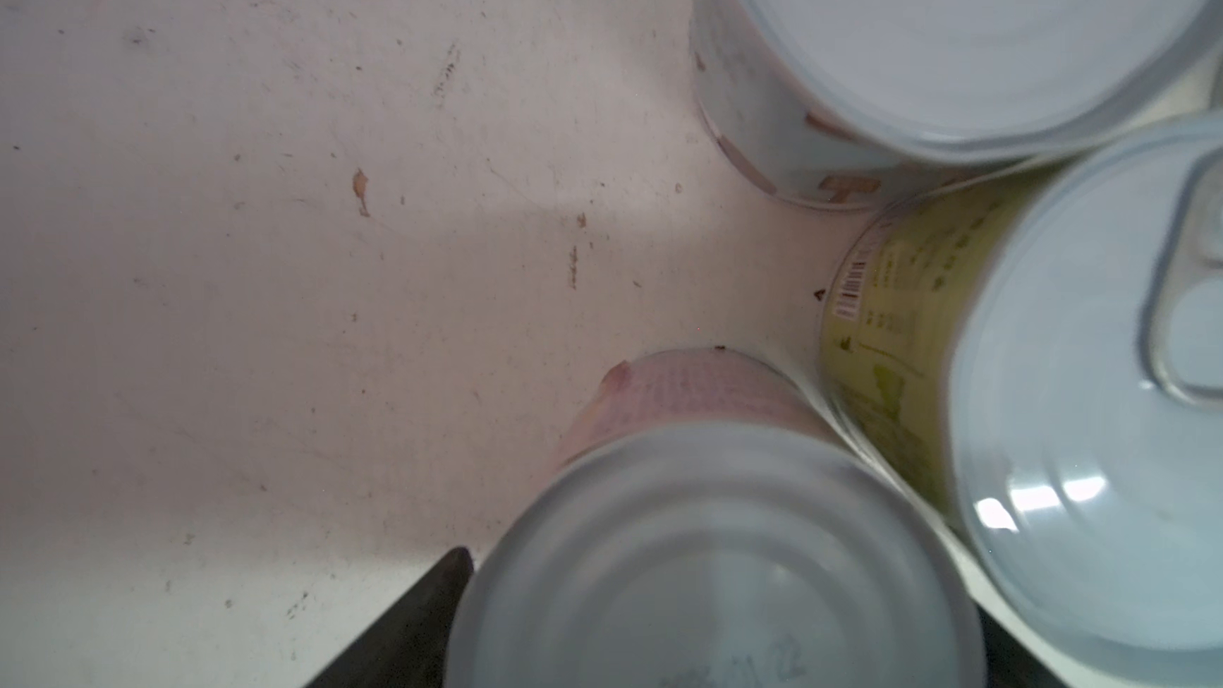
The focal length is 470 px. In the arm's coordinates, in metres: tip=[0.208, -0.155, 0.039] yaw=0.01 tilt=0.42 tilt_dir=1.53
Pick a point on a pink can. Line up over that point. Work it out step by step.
Pink can: at (710, 552)
Spot straight below the gripper: (677, 583)
Error right in the image ≈ 0.004 m
Error up in the image ≈ 0.022 m
Image right, in the arm's axes = (cos(yaw), sin(yaw)) = (cos(0.01), sin(0.01)) = (1.000, 0.010)
Image up, in the arm's axes = (-sin(yaw), cos(yaw)) = (-0.010, 1.000)
Move = error right × image right + error up × image up = 0.004 × (1.000, 0.010) + 0.022 × (-0.010, 1.000) = (0.004, 0.022) m
Target = tip + move = (0.208, -0.155) + (0.004, 0.022) = (0.212, -0.133) m
Distance to move = √(0.004² + 0.022²) = 0.022 m
Already lined up (within 0.02 m)? 0.022 ≥ 0.02, so no
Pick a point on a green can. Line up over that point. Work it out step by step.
Green can: at (1143, 408)
Spot straight below the gripper: (677, 583)
Error right in the image ≈ 0.063 m
Error up in the image ≈ 0.039 m
Image right, in the arm's axes = (cos(yaw), sin(yaw)) = (cos(0.01), sin(0.01)) = (1.000, 0.010)
Image up, in the arm's axes = (-sin(yaw), cos(yaw)) = (-0.010, 1.000)
Move = error right × image right + error up × image up = 0.063 × (1.000, 0.010) + 0.039 × (-0.010, 1.000) = (0.063, 0.040) m
Target = tip + move = (0.208, -0.155) + (0.063, 0.040) = (0.271, -0.115) m
Distance to move = √(0.063² + 0.040²) = 0.075 m
Already lined up (within 0.02 m)? 0.075 ≥ 0.02, so no
